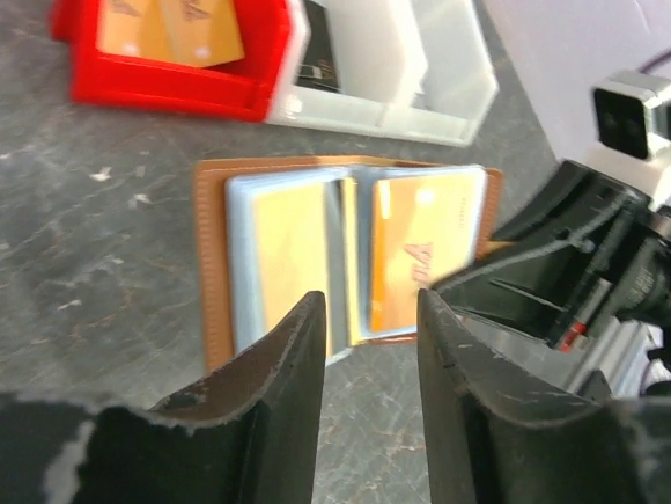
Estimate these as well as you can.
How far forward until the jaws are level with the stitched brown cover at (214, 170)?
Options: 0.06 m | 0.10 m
0.06 m
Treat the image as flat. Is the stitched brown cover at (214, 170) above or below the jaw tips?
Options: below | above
above
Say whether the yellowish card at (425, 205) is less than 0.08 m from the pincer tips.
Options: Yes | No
No
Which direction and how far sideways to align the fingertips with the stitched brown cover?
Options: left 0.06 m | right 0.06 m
left 0.06 m
